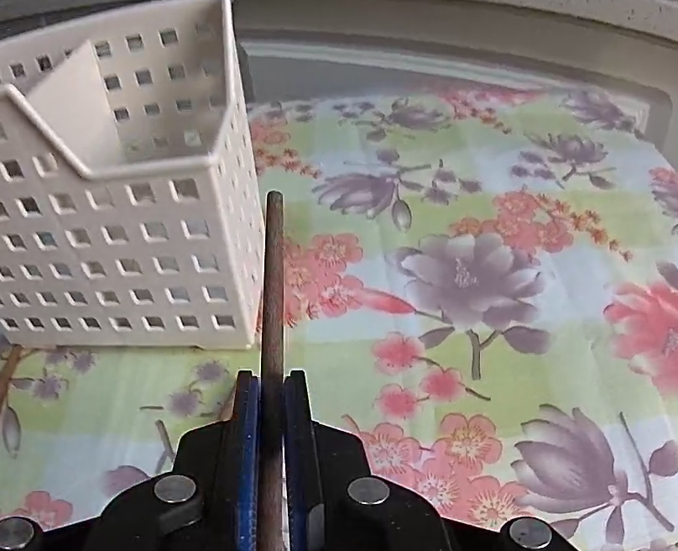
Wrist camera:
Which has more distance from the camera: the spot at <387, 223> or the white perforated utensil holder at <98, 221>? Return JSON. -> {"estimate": "spot at <387, 223>"}
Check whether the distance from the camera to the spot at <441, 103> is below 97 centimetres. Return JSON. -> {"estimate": true}
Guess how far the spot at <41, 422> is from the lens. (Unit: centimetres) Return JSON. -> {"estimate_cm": 21.4}
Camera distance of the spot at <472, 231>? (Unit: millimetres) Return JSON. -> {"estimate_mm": 304}
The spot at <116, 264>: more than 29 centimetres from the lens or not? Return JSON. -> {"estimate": false}
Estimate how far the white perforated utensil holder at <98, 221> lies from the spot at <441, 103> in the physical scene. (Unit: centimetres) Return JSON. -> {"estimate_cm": 33.2}
